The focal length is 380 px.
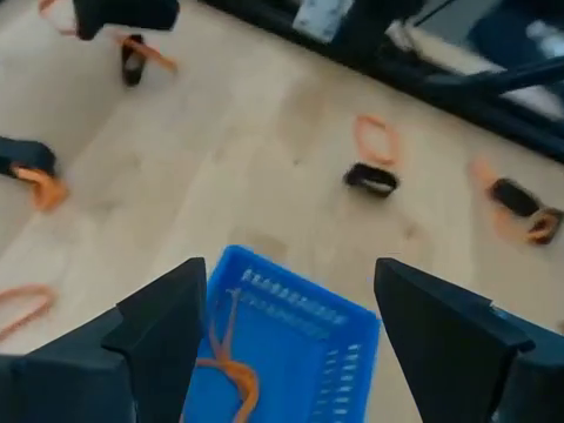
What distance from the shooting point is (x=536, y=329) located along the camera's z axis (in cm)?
6.8

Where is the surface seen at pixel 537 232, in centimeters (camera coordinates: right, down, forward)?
(28.1, 2.3, 43.6)

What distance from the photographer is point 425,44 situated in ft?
1.955

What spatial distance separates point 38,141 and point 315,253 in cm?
25.0

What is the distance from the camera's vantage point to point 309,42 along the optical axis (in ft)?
1.597

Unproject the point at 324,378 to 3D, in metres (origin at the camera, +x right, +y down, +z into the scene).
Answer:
(0.029, 0.117, 0.265)

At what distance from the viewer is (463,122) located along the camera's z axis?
1.701 ft

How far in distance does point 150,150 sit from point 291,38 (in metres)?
0.260

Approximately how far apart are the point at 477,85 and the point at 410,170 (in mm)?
157

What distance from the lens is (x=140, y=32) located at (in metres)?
0.404

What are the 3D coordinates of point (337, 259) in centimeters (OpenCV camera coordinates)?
(4.8, 4.2, 33.8)

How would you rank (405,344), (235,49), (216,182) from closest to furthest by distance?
(405,344), (216,182), (235,49)

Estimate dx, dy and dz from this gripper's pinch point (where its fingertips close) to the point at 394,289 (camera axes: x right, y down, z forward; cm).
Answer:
(2.5, -0.1, -1.3)

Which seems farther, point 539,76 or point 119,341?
point 539,76

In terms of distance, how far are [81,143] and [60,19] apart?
166 mm

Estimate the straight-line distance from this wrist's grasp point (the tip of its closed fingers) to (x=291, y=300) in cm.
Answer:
15.7

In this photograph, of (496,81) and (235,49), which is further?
(496,81)

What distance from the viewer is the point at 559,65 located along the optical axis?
0.459 m

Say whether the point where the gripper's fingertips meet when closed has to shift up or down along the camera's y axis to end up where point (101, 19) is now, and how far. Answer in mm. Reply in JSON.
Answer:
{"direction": "up", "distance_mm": 142}

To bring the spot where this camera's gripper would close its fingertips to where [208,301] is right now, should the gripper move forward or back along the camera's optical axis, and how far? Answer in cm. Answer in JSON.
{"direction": "forward", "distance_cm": 11.8}

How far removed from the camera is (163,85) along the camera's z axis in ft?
1.237

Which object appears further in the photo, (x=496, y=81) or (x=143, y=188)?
(x=496, y=81)

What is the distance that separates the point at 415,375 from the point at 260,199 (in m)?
0.265

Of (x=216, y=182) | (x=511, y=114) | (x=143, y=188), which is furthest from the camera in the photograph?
(x=511, y=114)

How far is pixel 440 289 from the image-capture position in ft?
0.280

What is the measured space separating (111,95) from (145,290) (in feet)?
1.061

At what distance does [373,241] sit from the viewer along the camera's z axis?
361 mm
